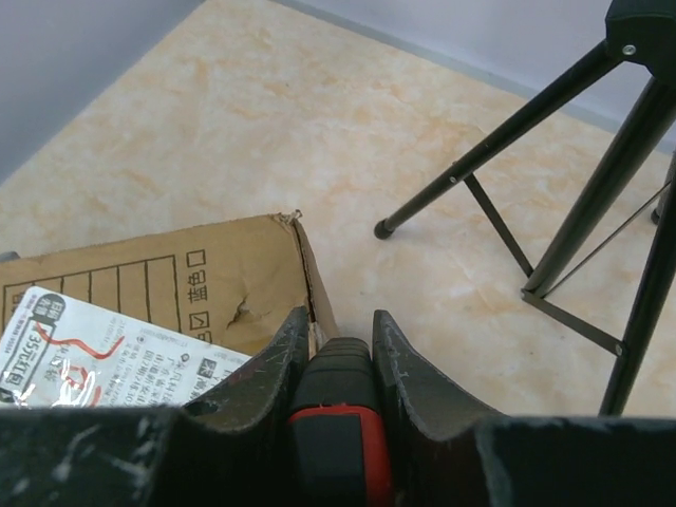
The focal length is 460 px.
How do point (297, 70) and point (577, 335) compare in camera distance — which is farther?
point (297, 70)

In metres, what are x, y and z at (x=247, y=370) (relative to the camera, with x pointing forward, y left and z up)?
(0.095, 0.018, -0.024)

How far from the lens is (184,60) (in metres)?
0.629

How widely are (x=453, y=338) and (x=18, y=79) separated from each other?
2.001 feet

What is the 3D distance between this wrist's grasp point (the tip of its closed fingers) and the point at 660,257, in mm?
164

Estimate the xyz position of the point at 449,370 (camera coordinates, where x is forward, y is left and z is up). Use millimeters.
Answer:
(403, -100, -104)

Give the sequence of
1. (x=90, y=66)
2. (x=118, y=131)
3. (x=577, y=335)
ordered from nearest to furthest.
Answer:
1. (x=577, y=335)
2. (x=118, y=131)
3. (x=90, y=66)

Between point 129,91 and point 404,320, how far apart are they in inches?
18.74

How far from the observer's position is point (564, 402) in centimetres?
37.8

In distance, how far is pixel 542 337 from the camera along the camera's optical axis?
15.90 inches

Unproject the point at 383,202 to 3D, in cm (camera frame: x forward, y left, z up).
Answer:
(48.9, -5.0, 5.5)

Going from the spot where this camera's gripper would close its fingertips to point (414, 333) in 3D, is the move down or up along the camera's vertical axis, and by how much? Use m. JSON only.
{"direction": "down", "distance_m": 0.053}

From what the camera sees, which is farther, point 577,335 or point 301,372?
point 577,335

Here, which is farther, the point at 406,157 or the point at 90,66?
the point at 90,66

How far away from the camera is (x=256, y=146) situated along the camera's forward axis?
546mm

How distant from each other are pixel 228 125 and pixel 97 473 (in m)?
0.574

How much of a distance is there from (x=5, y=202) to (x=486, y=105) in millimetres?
583

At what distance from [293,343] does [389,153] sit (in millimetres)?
434

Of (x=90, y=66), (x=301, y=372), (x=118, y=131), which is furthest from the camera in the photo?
(x=90, y=66)

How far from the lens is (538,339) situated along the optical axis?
404 millimetres

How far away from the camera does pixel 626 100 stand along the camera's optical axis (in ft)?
1.580

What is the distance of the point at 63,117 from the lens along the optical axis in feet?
2.015

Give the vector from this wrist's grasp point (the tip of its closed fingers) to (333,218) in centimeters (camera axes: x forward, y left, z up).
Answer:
(34.0, 0.7, 5.9)

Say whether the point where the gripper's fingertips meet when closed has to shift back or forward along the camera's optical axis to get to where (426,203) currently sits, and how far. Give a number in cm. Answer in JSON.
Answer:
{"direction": "forward", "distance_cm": 22.0}

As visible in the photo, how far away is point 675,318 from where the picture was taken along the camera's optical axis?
15.54 inches

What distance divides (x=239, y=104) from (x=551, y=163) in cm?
37.9

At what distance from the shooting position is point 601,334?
27.4cm
